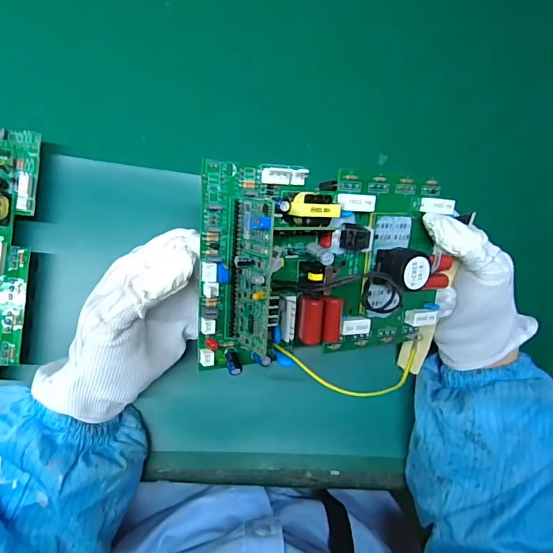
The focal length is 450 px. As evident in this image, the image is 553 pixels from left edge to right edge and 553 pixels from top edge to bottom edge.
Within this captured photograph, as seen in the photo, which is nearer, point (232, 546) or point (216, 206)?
point (216, 206)

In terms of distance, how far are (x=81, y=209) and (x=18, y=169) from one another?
5.0 centimetres

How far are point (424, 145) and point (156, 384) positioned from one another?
397 millimetres

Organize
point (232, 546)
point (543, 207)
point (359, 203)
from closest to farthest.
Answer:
point (359, 203), point (232, 546), point (543, 207)

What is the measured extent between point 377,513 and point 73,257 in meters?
0.41

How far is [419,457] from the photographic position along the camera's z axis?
0.35 m

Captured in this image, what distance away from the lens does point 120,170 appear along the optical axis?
13.55 inches

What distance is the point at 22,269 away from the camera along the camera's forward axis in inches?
12.29

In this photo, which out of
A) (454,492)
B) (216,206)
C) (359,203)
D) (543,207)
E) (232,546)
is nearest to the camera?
(216,206)

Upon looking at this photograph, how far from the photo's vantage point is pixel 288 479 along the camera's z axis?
1.188 feet

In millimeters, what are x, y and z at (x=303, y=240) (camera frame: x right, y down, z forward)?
(15, -21, 271)

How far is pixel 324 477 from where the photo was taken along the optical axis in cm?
36.7

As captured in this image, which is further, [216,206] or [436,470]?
[436,470]

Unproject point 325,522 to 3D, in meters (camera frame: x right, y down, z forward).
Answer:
(0.045, 0.233, 0.418)

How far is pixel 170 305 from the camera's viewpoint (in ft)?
0.92

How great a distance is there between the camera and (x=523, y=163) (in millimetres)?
480

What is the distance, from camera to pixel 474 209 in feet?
1.69

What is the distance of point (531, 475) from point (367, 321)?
0.17 m

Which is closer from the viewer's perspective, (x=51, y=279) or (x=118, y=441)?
(x=118, y=441)

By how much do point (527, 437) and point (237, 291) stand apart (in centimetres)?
24.0

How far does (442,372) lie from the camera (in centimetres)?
37.4

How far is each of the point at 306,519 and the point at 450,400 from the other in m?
0.18

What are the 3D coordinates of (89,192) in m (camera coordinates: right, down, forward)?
(-0.147, -0.065, 0.347)
